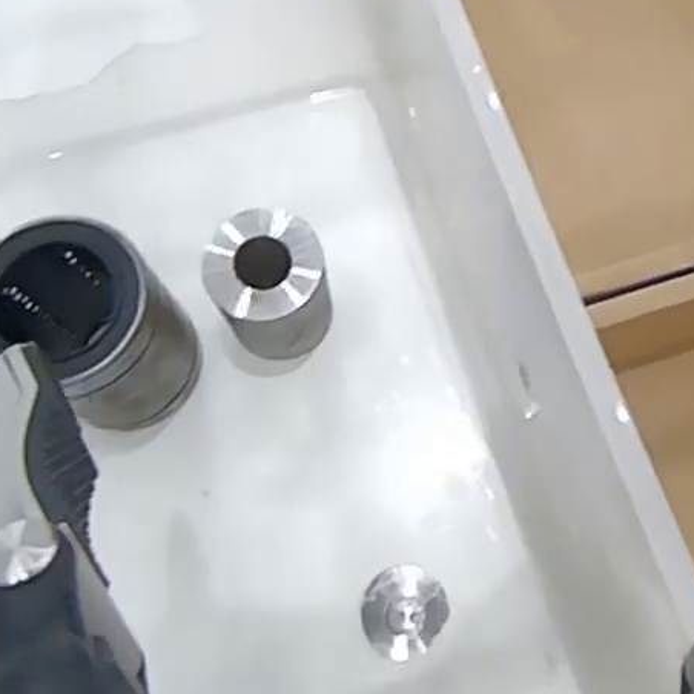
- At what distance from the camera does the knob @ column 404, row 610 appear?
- 20.6 cm
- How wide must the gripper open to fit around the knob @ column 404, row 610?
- 2.4 cm
